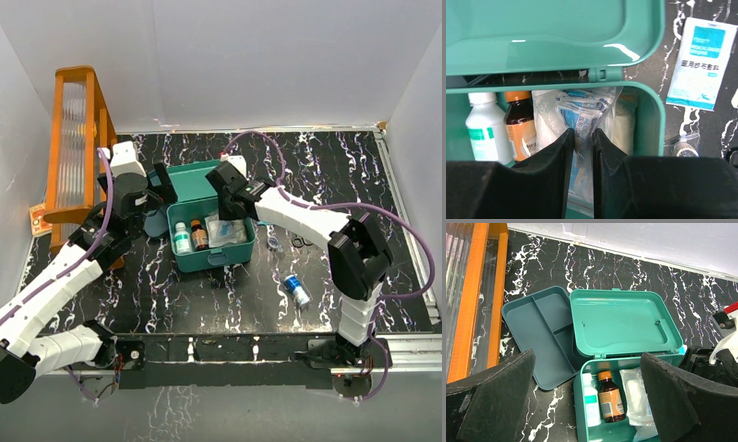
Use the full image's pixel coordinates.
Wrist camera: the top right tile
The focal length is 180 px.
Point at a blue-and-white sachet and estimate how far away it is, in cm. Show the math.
Location: (699, 64)
Endpoints: (691, 106), (712, 21)
Span in pixels = √((712 - 691)² + (106 - 21)²) = 88 px
True span ≈ 9.9 cm
Distance = focal length × true span / span in pixels = 180 × 9.9 / 88 = 20.2 cm
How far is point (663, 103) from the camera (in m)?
0.229
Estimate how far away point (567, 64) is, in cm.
11.5
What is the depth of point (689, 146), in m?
0.225
